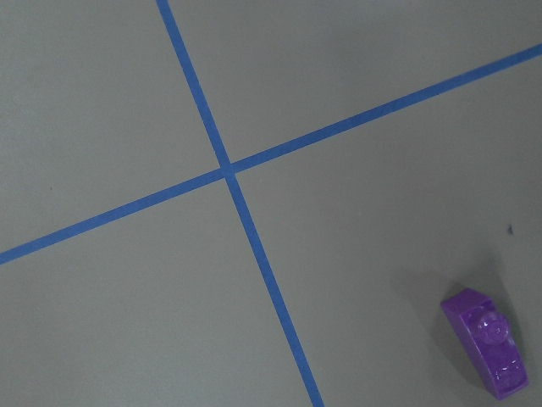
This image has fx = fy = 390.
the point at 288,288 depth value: 37 cm
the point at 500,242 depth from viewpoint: 37 cm
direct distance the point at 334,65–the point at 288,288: 21 cm
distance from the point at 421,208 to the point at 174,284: 24 cm
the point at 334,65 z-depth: 36 cm
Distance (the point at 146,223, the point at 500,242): 33 cm
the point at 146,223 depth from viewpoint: 37 cm
